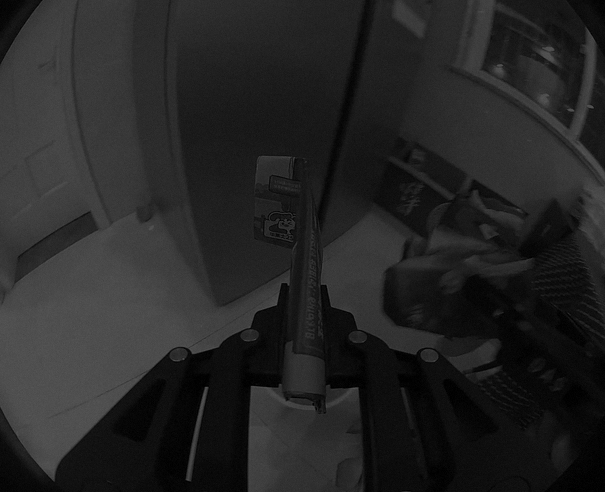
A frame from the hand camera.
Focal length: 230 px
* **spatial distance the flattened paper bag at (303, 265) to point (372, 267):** 96.3 cm
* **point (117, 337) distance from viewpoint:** 57.3 cm
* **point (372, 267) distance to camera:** 100.4 cm
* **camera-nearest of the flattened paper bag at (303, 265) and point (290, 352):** Point (290, 352)
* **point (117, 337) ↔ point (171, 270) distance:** 36.1 cm
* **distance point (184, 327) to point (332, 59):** 88.8 cm
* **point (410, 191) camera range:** 112.7 cm
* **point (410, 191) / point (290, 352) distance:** 122.6 cm
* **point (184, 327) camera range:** 67.8 cm
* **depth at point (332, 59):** 40.6 cm
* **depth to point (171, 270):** 82.0 cm
